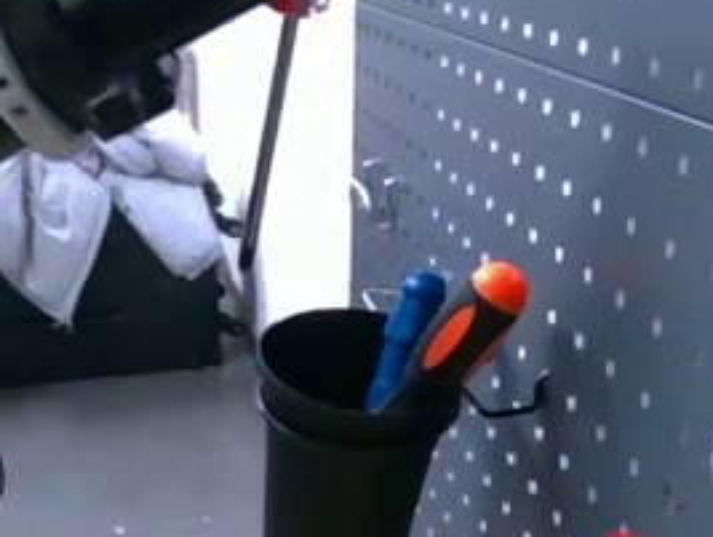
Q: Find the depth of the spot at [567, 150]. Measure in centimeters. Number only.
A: 39.9
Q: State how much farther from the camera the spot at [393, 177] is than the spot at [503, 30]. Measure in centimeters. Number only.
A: 18.9
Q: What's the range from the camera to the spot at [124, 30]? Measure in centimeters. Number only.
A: 32.6
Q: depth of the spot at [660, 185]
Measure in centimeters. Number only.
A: 33.6
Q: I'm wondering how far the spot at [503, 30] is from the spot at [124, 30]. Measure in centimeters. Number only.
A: 18.1
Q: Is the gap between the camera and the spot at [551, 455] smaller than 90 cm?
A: yes
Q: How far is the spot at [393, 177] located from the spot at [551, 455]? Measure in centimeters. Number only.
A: 25.2
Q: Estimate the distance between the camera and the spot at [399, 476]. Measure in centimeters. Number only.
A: 40.0
